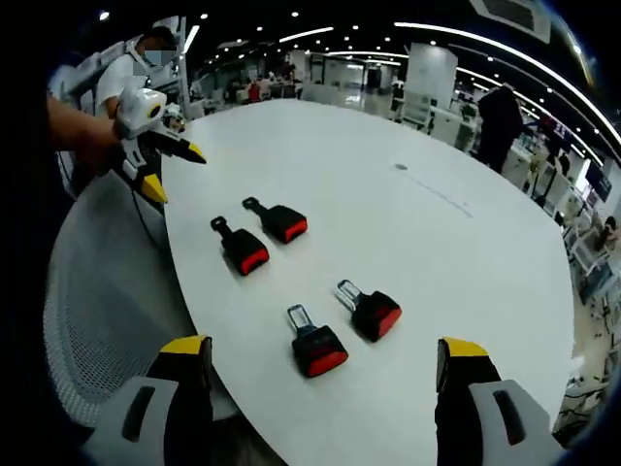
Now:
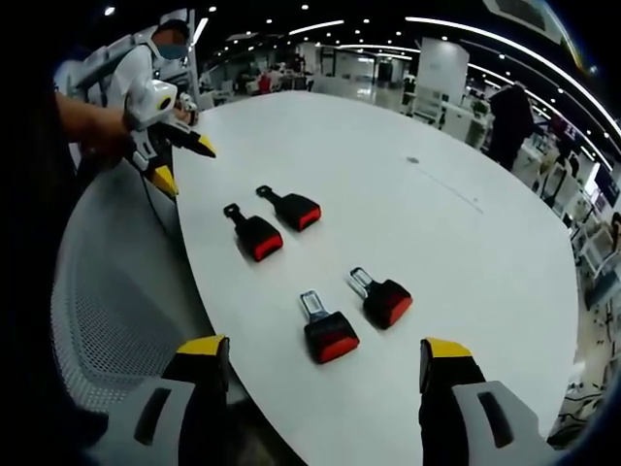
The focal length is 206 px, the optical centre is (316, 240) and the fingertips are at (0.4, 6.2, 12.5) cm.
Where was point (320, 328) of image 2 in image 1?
[308, 342]
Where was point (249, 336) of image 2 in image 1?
[238, 350]
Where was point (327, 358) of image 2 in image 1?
[316, 372]
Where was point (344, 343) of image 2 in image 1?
[333, 357]
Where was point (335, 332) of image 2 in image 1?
[323, 346]
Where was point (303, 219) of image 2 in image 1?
[289, 232]
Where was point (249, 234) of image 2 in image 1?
[236, 247]
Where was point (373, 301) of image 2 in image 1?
[361, 314]
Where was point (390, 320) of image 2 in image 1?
[379, 333]
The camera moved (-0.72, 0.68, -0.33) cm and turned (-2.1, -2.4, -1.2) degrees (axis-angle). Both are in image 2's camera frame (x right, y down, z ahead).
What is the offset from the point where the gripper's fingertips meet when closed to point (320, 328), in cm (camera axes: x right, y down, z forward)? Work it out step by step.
In image 1: (308, 342)
Lens distortion: small
Corrected for the turn = (308, 342) rotated by (2.1, 2.4, 1.2) degrees = (315, 333)
Parallax in x = 315 − 320 = -5 px, too small to triangulate
Depth ≈ 20.7 cm
Right of the camera ≈ 0.4 cm
Down from the camera ≈ 9.4 cm
Offset = (right, down, depth) − fingertips = (0.4, 9.4, 20.7) − (0.4, 6.2, 12.5) = (0.0, 3.2, 8.2) cm
Between the fingers? no
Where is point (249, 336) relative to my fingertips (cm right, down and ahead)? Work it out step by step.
In image 1: (238, 350)
Lens distortion: too large to triangulate
Depth ≈ 21.9 cm
Right of the camera ≈ -8.0 cm
Down from the camera ≈ 11.5 cm
Offset = (right, down, depth) − fingertips = (-8.0, 11.5, 21.9) − (0.4, 6.2, 12.5) = (-8.4, 5.3, 9.4) cm
Between the fingers? no
